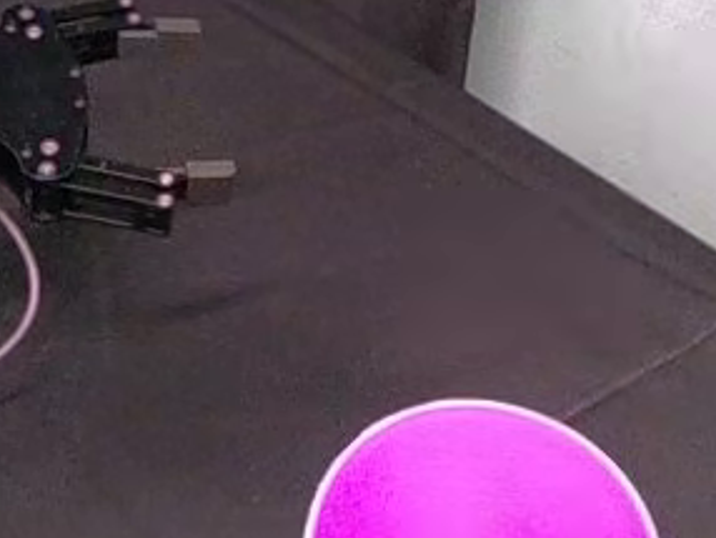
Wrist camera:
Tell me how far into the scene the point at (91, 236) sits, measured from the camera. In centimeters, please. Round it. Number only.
52
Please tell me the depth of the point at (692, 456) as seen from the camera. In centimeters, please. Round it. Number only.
42
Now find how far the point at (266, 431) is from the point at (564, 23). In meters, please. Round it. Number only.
0.67
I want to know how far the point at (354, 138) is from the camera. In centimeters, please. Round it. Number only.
62
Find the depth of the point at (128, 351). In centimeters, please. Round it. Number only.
45
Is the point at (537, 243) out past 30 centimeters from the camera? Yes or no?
Yes.
